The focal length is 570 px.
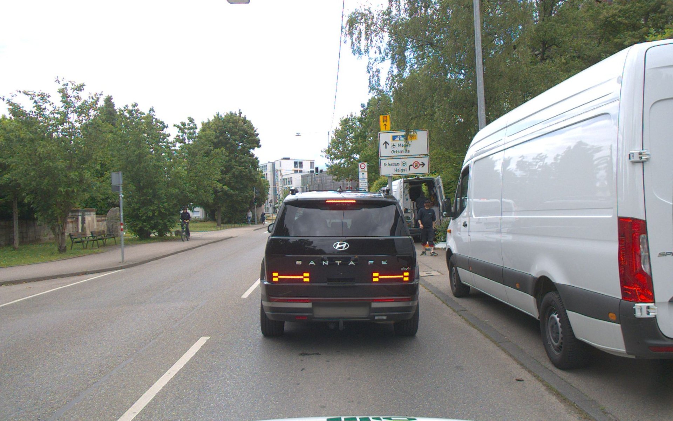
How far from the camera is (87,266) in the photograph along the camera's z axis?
18201mm

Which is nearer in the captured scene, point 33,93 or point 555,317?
point 555,317

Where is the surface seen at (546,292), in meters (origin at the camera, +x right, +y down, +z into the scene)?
(2.12, 0.84, 5.87)

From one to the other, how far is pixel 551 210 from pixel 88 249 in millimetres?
24908

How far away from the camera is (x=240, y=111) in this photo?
61001mm

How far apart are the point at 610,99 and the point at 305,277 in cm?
334

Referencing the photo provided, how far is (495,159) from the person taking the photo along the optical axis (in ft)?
23.9

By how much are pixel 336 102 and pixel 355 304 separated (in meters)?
21.0

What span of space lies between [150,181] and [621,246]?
101 ft

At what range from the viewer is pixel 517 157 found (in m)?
6.47

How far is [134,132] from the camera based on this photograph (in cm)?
3128

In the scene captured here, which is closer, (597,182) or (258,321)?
(597,182)

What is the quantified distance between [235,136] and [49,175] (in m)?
40.1

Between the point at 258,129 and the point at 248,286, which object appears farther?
the point at 258,129

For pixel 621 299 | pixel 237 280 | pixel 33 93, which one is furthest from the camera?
pixel 33 93

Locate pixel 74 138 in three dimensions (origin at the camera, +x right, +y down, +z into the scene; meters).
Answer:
(-10.37, -2.52, 21.93)

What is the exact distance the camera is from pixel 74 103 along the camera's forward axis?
2148 centimetres

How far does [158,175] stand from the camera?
3177cm

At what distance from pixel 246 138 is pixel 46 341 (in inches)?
2125

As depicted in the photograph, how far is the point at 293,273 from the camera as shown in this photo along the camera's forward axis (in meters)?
5.91

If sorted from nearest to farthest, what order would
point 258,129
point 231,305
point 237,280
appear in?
point 231,305
point 237,280
point 258,129

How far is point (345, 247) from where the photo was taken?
5.93 metres

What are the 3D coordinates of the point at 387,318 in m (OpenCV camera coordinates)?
(0.49, 1.13, 6.02)
